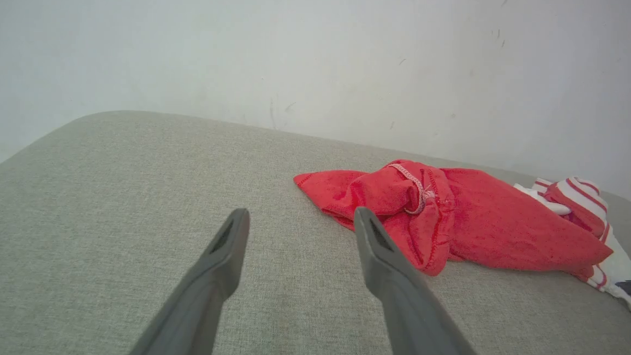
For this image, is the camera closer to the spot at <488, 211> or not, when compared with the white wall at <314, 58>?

Yes.

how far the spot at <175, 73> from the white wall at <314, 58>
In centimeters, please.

27.0

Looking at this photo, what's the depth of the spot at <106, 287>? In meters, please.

0.170

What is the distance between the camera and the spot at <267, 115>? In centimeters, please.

57.4

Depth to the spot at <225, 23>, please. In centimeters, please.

47.0

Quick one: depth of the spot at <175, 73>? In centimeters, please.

51.7

